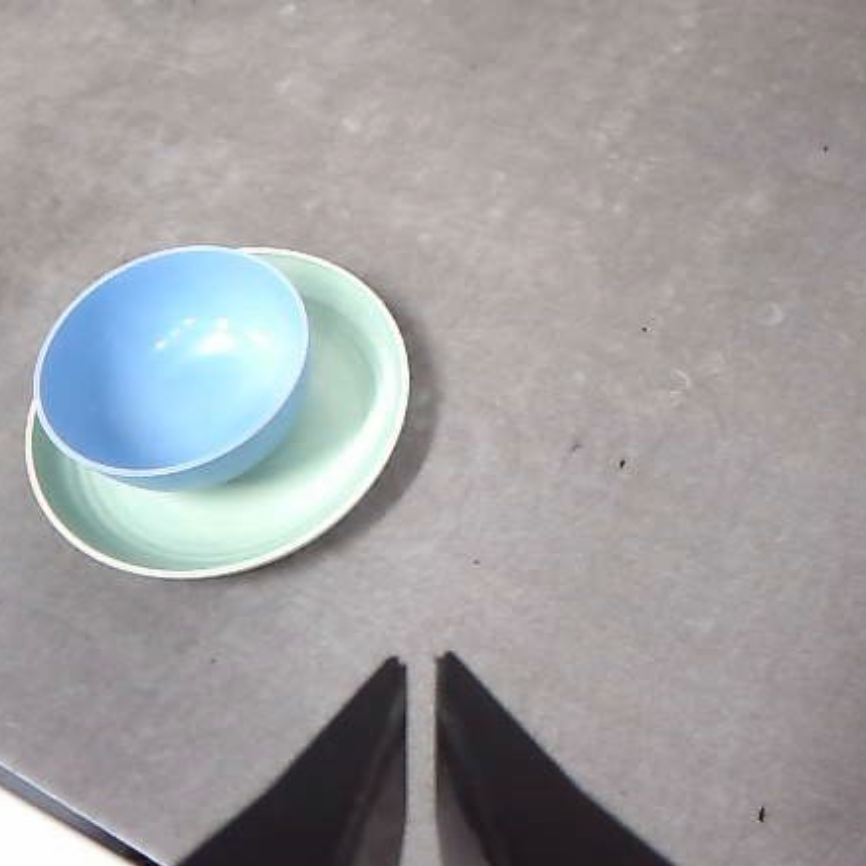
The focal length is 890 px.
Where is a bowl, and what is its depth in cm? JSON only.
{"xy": [171, 366], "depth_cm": 47.5}
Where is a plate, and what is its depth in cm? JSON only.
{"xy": [236, 524], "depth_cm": 43.7}
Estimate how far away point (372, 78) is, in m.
0.599
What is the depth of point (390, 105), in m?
0.583
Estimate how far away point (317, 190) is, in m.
0.554
